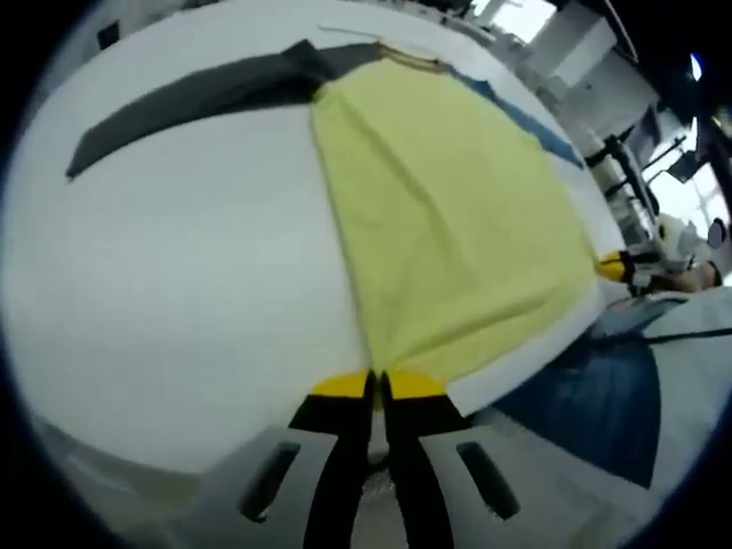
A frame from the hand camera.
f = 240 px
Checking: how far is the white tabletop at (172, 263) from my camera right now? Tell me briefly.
Depth: 10.5 centimeters.

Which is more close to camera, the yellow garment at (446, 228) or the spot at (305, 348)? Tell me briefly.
That would be the spot at (305, 348).

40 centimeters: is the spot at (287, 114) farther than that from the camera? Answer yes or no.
no

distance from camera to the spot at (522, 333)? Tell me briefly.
Close to 16.3 centimeters.

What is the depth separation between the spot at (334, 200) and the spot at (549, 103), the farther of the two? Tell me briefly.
189.7 centimeters farther.

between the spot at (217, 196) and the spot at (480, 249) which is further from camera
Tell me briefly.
That's the spot at (480, 249).

